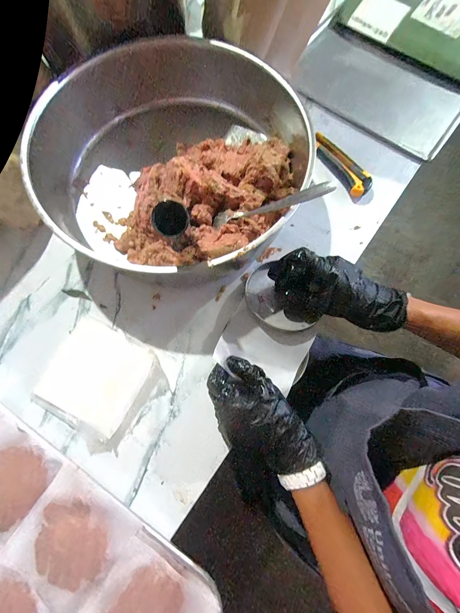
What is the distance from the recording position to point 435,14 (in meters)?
0.53

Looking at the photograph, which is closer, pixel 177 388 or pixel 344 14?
pixel 177 388

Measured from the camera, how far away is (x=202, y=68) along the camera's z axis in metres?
0.42

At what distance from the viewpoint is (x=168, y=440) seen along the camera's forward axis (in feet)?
1.12

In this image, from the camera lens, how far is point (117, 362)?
14.35 inches

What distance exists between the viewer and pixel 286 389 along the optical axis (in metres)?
0.34

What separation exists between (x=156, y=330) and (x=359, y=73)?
0.64 meters

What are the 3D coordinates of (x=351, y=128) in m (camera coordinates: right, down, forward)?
(0.217, -0.318, 0.482)

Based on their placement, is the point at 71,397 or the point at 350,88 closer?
the point at 71,397

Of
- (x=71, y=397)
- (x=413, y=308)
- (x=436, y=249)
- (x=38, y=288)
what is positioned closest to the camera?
(x=413, y=308)

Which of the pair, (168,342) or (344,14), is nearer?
(168,342)

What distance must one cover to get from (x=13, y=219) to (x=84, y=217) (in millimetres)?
98

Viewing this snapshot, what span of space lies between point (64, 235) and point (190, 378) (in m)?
0.23

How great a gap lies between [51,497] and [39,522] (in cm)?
2.6

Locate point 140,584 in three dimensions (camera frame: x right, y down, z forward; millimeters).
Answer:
(-93, 287, 278)

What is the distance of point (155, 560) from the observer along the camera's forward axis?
0.932ft

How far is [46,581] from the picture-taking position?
11.09 inches

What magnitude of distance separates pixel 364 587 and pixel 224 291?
34.4cm

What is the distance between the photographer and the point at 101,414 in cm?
34.2

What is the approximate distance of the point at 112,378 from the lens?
358 mm

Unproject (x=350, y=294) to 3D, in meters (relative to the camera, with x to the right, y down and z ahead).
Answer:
(0.144, -0.014, 0.322)

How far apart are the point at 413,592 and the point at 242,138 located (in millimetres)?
565

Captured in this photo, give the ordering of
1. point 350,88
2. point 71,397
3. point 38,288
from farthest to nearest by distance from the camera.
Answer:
point 350,88 → point 38,288 → point 71,397
